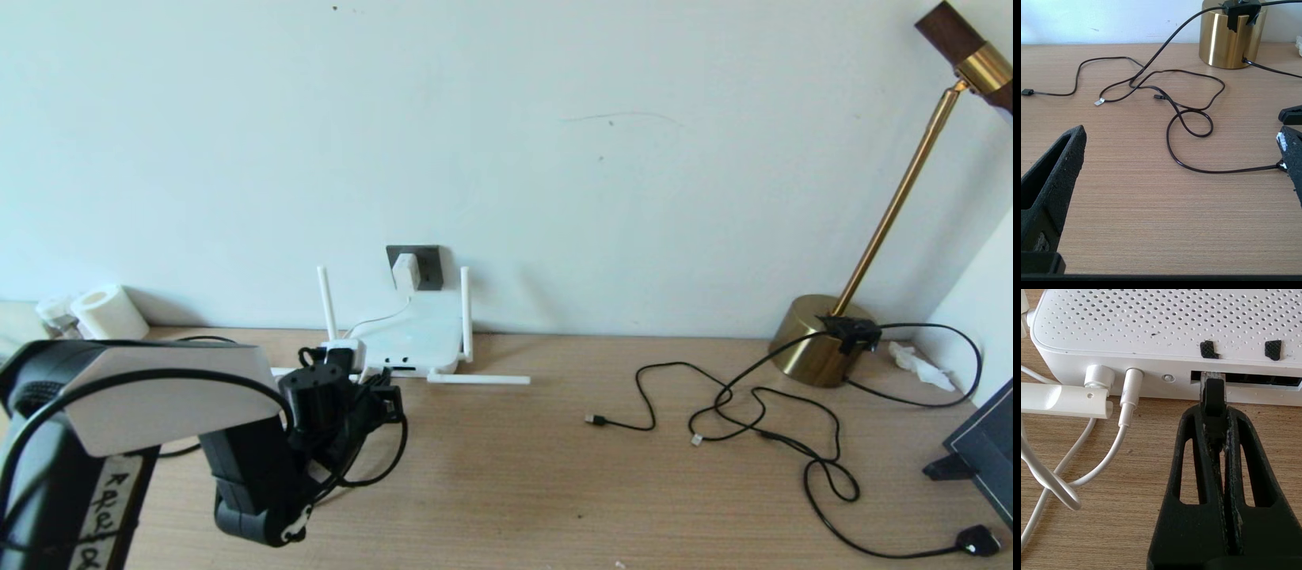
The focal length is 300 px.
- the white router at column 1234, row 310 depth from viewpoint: 16 cm
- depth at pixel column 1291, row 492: 15 cm
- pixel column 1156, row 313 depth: 16 cm
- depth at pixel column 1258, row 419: 17 cm
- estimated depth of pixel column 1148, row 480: 16 cm
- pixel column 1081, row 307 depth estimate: 17 cm
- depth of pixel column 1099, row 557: 15 cm
